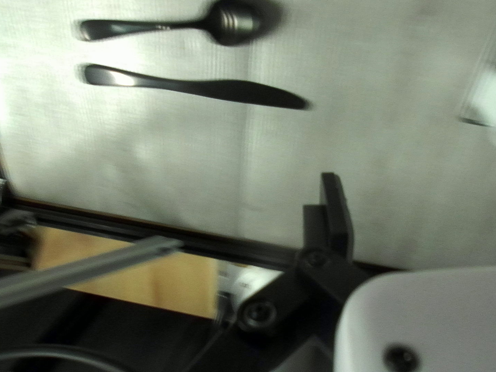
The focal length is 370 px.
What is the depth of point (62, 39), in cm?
37.4
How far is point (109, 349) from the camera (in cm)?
79.2
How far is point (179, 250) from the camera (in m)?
0.457
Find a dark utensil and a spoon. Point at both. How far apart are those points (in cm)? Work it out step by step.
Dark utensil: at (238, 91), depth ~ 36.8 cm
Spoon: at (231, 21), depth ~ 31.7 cm
Offset across the image ~ 4.7 cm
Depth offset = 36.8 - 31.7 = 5.1 cm
Total distance = sqrt(offset across the image**2 + depth offset**2) = sqrt(4.7**2 + 5.1**2) = 6.9 cm
